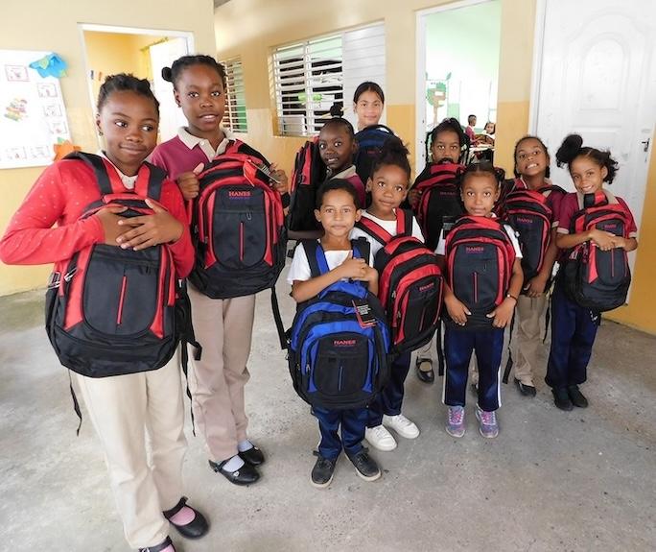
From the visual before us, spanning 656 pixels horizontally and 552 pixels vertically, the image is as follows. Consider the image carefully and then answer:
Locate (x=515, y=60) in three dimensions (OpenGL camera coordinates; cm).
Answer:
(136, 157, -348)

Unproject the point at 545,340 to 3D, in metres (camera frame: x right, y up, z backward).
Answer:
(1.37, -0.40, -3.02)

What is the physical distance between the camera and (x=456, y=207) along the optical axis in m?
2.15

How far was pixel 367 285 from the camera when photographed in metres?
1.68

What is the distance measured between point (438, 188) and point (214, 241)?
1101 mm

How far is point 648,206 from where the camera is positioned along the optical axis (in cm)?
291

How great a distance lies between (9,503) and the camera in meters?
1.86

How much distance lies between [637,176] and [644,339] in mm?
1009

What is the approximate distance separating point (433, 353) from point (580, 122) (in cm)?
184

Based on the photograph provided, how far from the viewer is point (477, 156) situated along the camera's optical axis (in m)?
5.49

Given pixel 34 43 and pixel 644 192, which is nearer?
pixel 644 192

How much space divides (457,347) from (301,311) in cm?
76

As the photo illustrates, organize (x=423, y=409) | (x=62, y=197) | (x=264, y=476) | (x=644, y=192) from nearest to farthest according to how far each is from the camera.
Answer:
1. (x=62, y=197)
2. (x=264, y=476)
3. (x=423, y=409)
4. (x=644, y=192)

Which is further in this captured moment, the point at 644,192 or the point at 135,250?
the point at 644,192

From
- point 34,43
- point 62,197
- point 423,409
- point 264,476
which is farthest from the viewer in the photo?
point 34,43

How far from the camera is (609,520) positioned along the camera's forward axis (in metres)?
1.66

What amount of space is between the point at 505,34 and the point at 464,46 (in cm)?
542

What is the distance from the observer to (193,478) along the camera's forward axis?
1.93 metres

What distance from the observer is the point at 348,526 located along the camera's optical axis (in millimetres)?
1676

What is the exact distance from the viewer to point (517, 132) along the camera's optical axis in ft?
11.8

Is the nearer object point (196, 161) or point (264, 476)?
point (196, 161)

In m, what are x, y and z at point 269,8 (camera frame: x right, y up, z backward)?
(-0.77, 3.57, -6.40)

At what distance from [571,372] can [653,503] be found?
0.69 m
